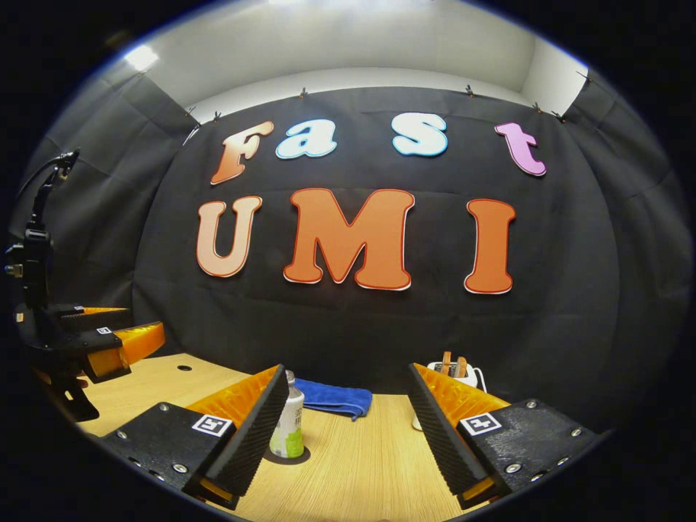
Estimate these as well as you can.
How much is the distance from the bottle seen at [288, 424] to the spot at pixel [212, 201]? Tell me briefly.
About 83.3 centimetres apart.
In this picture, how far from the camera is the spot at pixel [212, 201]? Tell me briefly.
74.4 centimetres or so.
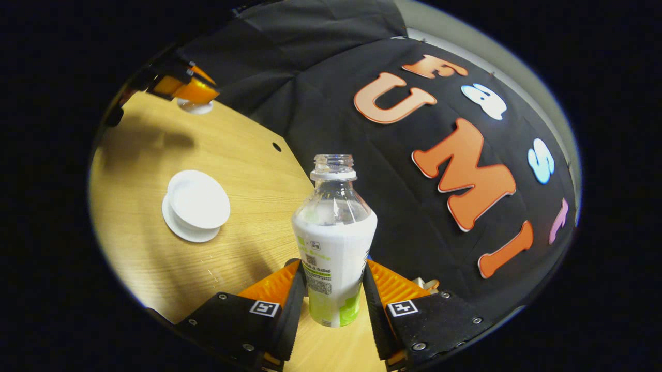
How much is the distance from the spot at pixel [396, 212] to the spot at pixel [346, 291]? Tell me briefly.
About 45.7 centimetres apart.
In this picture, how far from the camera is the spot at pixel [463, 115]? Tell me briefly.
42.7 centimetres or so.
